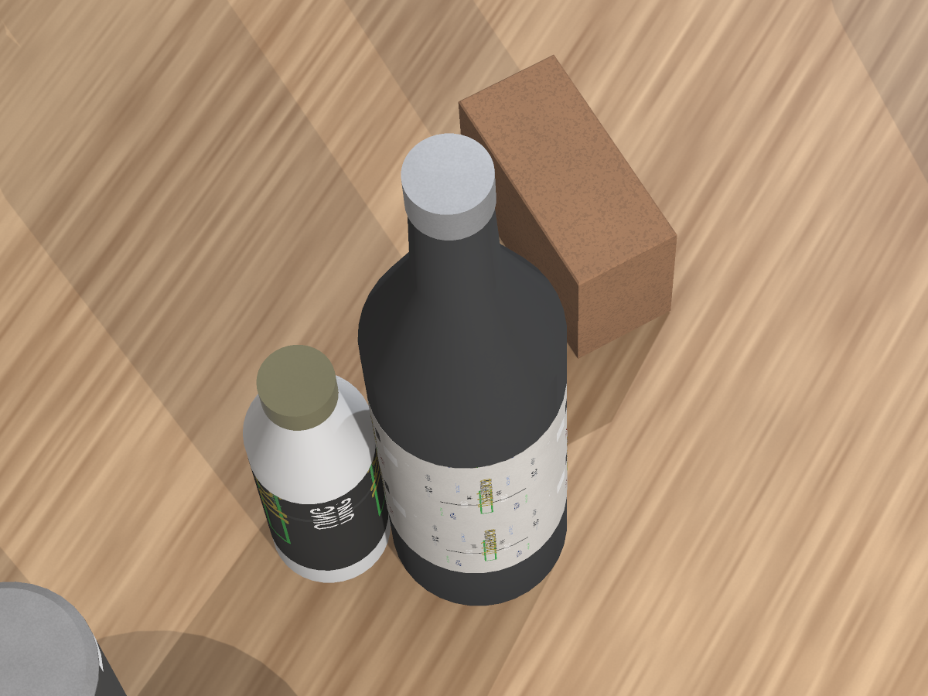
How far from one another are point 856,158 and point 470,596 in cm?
28.1

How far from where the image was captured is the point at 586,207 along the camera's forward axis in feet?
3.321

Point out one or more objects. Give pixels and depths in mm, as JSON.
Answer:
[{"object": "box", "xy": [573, 204], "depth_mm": 1013}]

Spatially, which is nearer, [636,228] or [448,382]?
[448,382]

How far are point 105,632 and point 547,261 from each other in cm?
24.7

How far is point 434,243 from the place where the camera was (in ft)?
2.537

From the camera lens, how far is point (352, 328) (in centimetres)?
107.3

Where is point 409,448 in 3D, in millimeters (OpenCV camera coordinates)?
(-20, 37, 877)

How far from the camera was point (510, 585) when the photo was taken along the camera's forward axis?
0.997 m

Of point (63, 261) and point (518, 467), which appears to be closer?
point (518, 467)

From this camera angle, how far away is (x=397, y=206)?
109.9cm

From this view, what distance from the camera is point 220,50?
44.91 inches

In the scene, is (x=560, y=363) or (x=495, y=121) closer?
(x=560, y=363)

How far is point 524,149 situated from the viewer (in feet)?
3.366

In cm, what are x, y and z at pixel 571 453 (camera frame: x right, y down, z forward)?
(4.7, 4.6, 104.2)

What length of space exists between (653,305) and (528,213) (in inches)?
3.10

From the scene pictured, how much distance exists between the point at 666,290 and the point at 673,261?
0.025 metres

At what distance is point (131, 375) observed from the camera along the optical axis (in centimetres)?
106.7
